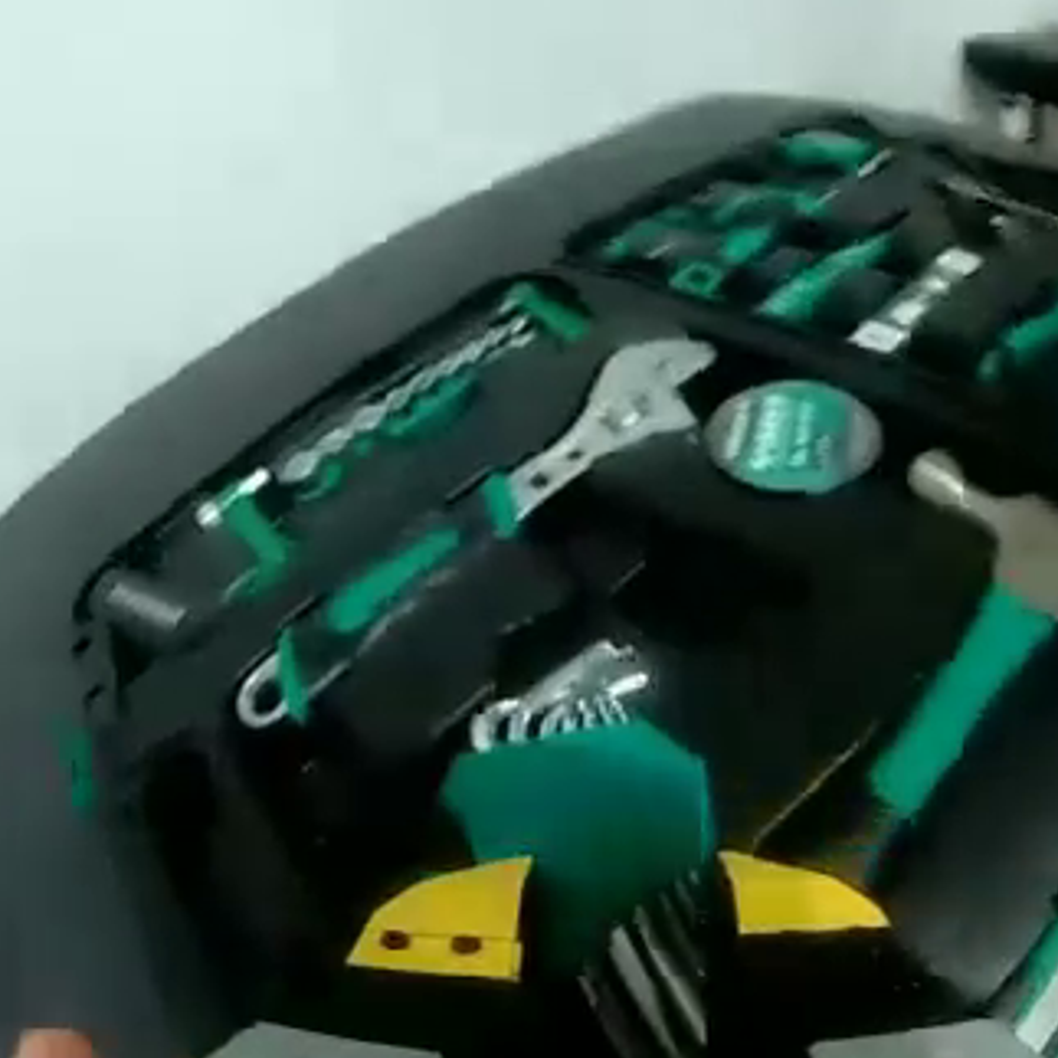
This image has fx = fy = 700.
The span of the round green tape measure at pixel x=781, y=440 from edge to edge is 56 millimetres.
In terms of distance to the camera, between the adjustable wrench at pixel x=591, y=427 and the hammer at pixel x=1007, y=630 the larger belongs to the adjustable wrench.
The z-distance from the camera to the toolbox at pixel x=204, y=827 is 157 millimetres.
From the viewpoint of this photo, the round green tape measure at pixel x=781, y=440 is 208 millimetres away.
